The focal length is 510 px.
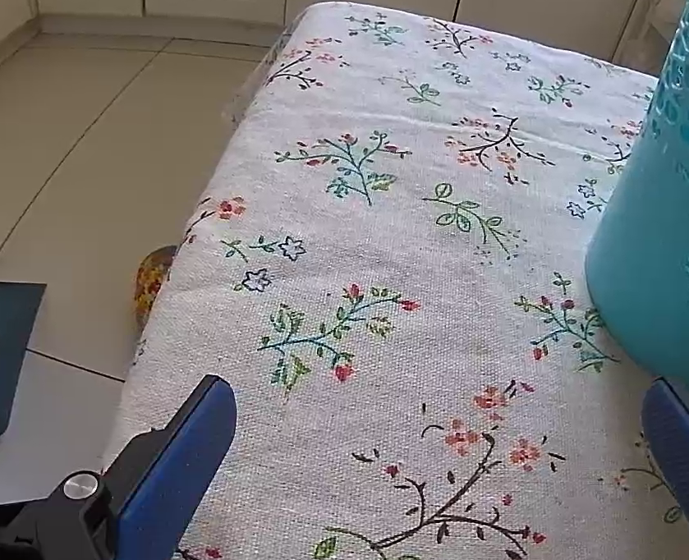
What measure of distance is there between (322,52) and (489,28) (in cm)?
84.8

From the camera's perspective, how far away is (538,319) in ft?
0.549

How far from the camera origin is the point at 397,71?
0.840 ft

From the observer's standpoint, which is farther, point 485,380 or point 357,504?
point 485,380

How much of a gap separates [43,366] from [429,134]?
0.595 m

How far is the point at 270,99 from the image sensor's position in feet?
0.747

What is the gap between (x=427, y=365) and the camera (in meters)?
0.153

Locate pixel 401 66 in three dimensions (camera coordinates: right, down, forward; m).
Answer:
(0.029, -0.118, 0.261)

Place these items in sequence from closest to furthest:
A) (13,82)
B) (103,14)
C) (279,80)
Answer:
(279,80)
(13,82)
(103,14)

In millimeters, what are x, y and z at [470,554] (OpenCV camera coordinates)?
(30, 74, 117)

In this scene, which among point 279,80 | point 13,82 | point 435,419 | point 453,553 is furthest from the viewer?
point 13,82

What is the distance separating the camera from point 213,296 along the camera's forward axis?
0.525 feet

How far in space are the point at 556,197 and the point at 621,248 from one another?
6.3cm

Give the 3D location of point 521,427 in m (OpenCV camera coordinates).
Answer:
(0.052, 0.045, 0.141)

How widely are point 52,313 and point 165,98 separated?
518 mm

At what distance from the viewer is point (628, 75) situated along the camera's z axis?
11.88 inches

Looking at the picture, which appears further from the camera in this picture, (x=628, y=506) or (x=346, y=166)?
(x=346, y=166)

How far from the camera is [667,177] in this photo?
0.123 metres

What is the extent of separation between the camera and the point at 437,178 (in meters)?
0.207

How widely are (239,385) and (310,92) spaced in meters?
0.151

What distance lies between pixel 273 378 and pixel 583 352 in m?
0.104

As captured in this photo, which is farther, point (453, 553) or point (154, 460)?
point (453, 553)

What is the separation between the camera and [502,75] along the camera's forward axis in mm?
269
